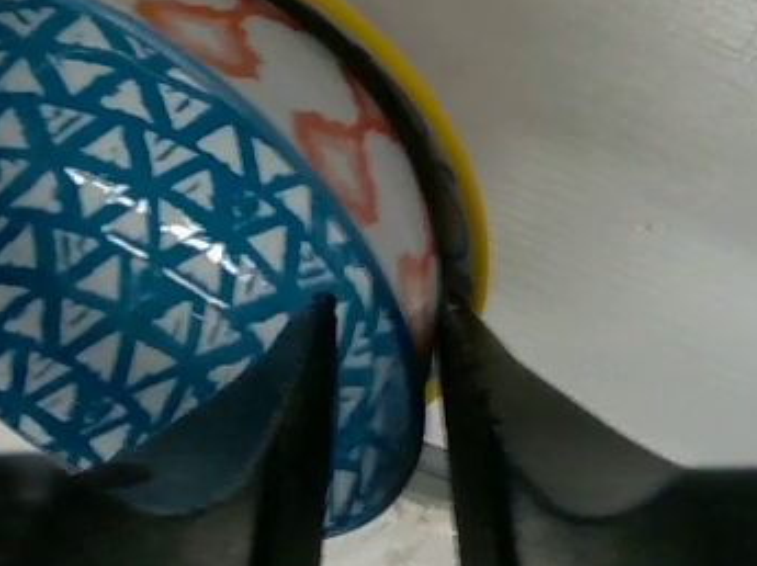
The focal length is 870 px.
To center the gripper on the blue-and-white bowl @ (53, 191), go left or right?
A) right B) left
B)
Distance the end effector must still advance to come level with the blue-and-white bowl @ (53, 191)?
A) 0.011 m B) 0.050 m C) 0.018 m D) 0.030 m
D)
